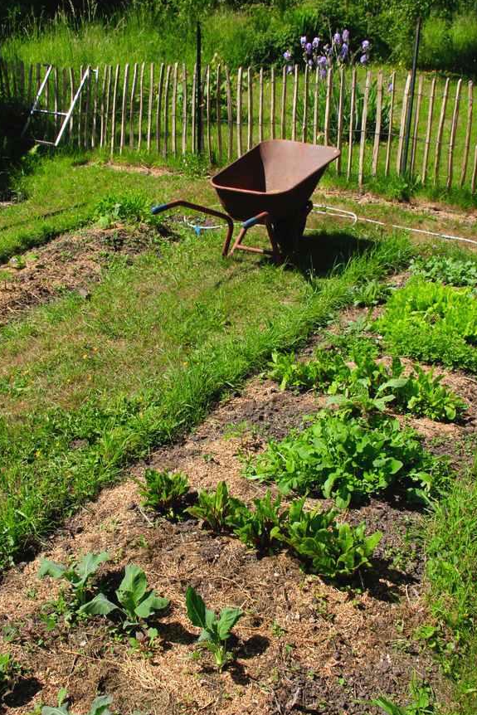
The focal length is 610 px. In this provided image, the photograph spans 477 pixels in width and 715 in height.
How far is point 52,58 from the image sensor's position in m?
10.8

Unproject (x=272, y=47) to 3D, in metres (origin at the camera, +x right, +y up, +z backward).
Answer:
(0.67, 6.06, -11.98)

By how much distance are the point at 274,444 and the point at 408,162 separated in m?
5.20

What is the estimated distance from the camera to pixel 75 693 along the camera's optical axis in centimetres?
212

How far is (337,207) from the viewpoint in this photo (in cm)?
675

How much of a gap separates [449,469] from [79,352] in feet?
8.47

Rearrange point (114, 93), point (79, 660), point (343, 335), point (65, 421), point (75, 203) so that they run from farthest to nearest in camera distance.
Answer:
point (114, 93), point (75, 203), point (343, 335), point (65, 421), point (79, 660)

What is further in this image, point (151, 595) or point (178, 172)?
point (178, 172)

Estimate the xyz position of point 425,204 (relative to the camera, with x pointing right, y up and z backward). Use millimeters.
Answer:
(2116, 1734, -6904)

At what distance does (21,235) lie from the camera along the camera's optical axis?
6087mm

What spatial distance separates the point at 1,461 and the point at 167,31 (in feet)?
36.1

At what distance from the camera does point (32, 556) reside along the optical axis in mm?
2750

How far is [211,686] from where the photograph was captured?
2.13 meters

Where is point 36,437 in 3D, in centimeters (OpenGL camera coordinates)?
(-114, -45, -345)

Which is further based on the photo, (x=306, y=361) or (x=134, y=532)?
(x=306, y=361)

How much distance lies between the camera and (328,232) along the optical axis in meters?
6.02

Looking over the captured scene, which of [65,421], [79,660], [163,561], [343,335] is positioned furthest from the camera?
[343,335]

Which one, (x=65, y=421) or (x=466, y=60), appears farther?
(x=466, y=60)

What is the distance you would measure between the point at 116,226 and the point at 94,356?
2.22 meters

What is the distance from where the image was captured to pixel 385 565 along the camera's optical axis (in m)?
2.59

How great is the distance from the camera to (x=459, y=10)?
1429cm

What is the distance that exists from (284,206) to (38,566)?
3.34 meters

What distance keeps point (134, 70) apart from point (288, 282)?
17.2 ft
